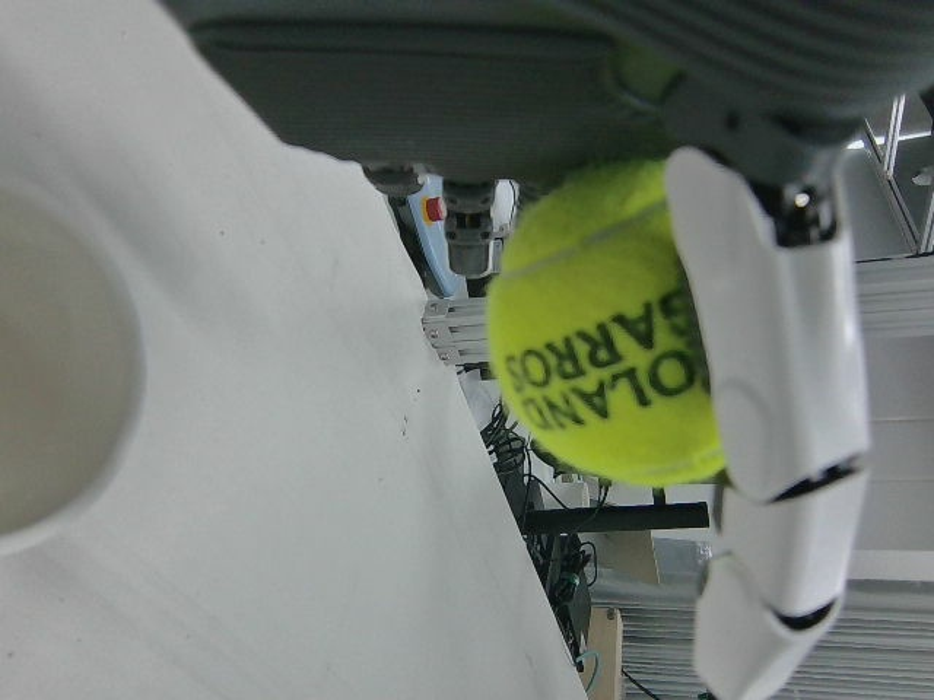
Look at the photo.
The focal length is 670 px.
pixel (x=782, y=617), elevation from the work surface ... 25.9 cm
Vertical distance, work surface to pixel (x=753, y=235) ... 25.6 cm
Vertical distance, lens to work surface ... 25.0 cm
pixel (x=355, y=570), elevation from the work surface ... 0.0 cm
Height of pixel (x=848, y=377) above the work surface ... 26.6 cm
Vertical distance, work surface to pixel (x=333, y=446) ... 0.0 cm
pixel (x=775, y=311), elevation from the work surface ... 25.8 cm
